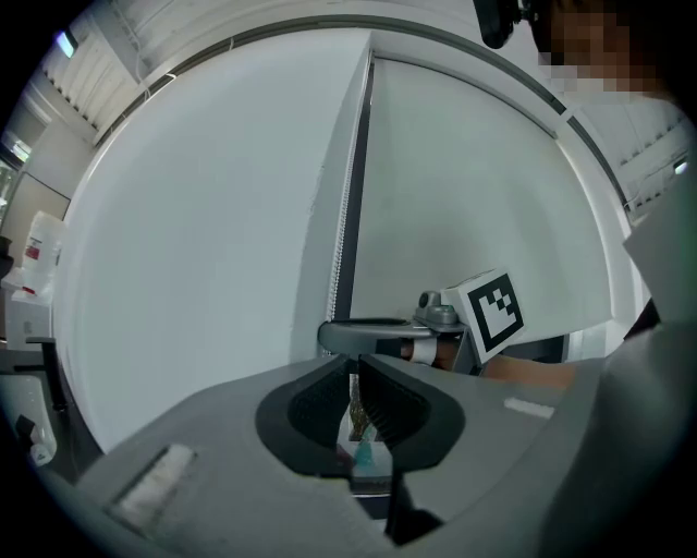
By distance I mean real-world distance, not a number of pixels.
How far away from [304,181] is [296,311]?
0.075 m

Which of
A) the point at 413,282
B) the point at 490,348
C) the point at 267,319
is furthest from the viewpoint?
the point at 413,282

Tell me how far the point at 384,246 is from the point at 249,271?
9.23 inches

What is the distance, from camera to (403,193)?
11.79 inches

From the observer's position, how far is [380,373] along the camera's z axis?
8.1cm

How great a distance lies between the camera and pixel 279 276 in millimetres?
78

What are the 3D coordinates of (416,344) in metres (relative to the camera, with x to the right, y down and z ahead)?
(0.058, 0.059, 0.131)

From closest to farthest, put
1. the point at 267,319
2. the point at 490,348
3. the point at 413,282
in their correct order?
the point at 267,319
the point at 490,348
the point at 413,282

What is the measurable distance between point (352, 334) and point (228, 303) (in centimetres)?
9.4

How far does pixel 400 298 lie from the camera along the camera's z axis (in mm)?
260

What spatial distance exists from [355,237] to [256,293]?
22.6 cm

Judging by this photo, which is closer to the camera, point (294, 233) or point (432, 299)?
point (294, 233)

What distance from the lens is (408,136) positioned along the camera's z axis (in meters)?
0.338

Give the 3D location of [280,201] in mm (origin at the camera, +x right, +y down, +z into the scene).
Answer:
(-40, -43, 85)

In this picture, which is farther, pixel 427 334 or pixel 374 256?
pixel 374 256

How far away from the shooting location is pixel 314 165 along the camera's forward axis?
0.303 ft

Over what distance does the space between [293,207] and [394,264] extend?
215 millimetres

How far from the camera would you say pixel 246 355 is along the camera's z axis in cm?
6.8

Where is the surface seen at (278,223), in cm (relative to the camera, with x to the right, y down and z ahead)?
(-3.9, -2.9, 8.2)

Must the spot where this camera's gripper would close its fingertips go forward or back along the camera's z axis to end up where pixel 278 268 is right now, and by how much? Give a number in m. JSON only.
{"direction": "back", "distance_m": 0.032}

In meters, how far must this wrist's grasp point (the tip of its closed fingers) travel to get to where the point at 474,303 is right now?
0.097

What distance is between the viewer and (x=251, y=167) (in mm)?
87

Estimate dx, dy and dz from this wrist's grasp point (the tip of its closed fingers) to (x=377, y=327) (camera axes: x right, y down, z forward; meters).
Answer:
(0.015, -0.010, 0.027)

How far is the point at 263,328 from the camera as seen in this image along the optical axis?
0.072 meters

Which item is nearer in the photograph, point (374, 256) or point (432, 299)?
point (432, 299)

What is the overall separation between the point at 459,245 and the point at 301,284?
1.036 feet

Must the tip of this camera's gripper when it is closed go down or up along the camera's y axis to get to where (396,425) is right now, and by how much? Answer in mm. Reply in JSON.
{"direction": "down", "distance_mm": 25}
